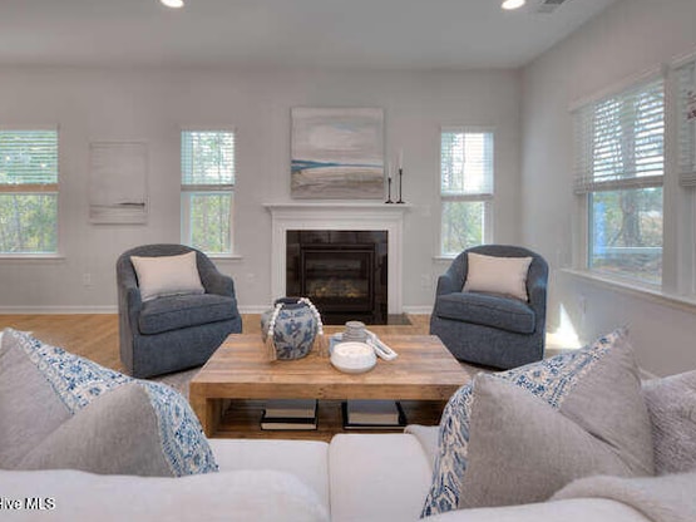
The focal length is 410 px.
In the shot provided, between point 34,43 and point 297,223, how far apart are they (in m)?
3.18

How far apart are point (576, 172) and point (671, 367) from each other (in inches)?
74.2

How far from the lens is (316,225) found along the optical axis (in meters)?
4.78

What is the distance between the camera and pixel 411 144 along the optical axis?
4943 millimetres

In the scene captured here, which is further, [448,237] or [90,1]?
[448,237]

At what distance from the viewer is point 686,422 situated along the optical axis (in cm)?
65

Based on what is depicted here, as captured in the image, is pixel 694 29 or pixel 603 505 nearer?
pixel 603 505

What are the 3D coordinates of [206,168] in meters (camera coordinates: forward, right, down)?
(4.91, -1.69, -1.10)

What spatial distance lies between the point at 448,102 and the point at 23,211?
5.22 m

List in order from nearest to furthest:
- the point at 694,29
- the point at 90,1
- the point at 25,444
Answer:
the point at 25,444 → the point at 694,29 → the point at 90,1

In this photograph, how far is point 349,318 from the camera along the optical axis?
476 centimetres

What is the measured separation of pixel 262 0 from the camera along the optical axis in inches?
131

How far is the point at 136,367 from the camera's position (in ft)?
9.21

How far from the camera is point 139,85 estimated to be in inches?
189

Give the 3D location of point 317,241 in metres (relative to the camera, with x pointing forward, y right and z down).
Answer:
(4.78, -0.35, -0.23)

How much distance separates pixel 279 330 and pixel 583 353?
1443 mm

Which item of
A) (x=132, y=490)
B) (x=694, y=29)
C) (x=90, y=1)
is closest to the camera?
(x=132, y=490)

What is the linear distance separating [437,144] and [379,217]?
1139 mm

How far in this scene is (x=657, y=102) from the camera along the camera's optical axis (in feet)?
9.70

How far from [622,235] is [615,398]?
3346mm

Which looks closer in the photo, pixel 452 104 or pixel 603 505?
pixel 603 505

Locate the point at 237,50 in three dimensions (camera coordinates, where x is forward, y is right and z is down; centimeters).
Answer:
(431, -116, -220)

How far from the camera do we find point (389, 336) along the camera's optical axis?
96.7 inches
